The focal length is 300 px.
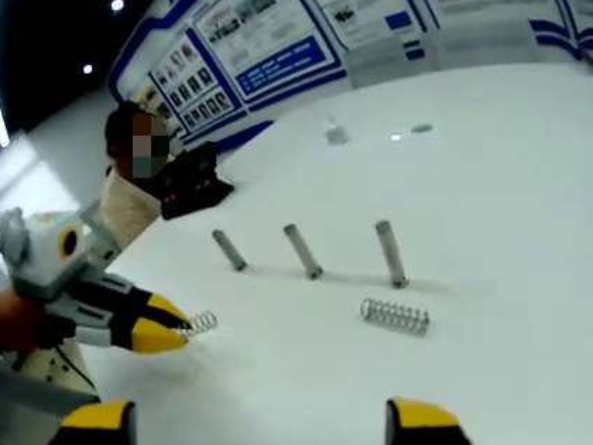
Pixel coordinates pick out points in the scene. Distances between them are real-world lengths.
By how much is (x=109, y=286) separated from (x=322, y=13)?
7.703ft

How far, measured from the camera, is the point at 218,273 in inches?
14.58

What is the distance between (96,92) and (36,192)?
75.07 inches

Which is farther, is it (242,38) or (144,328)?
(242,38)

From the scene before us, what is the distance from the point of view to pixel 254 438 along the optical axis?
0.526 feet

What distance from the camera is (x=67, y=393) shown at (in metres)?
0.230

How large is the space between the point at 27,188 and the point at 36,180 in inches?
7.14

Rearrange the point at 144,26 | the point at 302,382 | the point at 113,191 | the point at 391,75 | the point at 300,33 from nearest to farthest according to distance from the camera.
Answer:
the point at 302,382 < the point at 113,191 < the point at 391,75 < the point at 300,33 < the point at 144,26

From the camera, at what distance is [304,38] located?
2082 millimetres

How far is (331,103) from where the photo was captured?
3.329 feet

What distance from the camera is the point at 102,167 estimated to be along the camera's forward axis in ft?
12.511

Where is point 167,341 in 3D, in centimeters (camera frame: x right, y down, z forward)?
(-10.5, 9.5, 21.1)

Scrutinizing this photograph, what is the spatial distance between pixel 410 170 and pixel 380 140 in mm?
153

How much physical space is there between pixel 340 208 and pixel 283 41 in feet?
7.764

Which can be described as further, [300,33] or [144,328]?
[300,33]

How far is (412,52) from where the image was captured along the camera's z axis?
173.7cm

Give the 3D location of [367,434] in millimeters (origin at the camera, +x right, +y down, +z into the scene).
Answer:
(46, 120, 137)

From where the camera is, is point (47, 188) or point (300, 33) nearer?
point (300, 33)

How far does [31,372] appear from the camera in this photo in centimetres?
210.2

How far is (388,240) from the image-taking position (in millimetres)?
204

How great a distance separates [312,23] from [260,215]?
2.159 m

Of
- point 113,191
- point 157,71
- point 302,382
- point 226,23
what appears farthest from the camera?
point 157,71

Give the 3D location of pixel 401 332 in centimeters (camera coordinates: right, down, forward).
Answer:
(7.6, 7.4, 18.9)
